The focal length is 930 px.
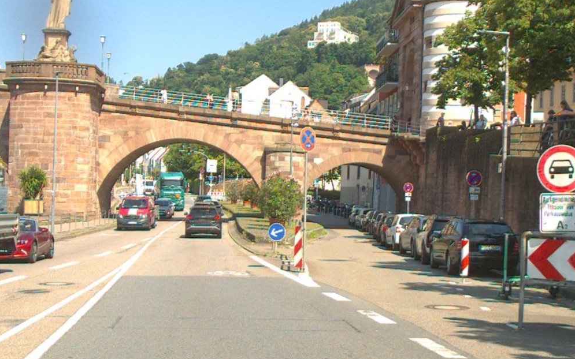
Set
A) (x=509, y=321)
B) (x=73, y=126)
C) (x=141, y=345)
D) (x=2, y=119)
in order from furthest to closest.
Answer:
(x=2, y=119)
(x=73, y=126)
(x=509, y=321)
(x=141, y=345)

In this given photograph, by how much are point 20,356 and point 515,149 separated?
27189 millimetres

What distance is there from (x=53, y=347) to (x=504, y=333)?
5772mm

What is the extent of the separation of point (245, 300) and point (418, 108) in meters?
51.0

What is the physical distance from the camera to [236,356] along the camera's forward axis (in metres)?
9.65

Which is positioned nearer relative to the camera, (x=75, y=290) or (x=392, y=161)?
(x=75, y=290)

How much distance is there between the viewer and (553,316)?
14.3m

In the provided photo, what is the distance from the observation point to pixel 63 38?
201ft

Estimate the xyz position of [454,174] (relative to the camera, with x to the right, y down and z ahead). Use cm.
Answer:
(767, -22, 4374)

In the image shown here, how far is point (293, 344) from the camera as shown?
10.6 metres

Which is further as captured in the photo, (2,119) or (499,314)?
(2,119)

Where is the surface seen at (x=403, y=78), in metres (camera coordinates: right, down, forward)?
(8.69, -7.30, 71.53)

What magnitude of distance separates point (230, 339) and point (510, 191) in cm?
2201

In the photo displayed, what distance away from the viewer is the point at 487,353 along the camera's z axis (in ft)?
34.2

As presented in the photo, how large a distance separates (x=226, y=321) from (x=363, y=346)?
2.60m

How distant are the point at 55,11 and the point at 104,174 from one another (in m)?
11.1

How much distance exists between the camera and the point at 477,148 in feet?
129

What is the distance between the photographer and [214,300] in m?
15.6

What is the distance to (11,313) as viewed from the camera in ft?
44.1

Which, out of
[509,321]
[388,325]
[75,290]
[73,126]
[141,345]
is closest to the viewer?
[141,345]

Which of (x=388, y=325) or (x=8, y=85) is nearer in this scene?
(x=388, y=325)

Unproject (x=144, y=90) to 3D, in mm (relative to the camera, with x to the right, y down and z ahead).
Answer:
(-9978, -5926, 64674)

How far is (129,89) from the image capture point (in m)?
64.7
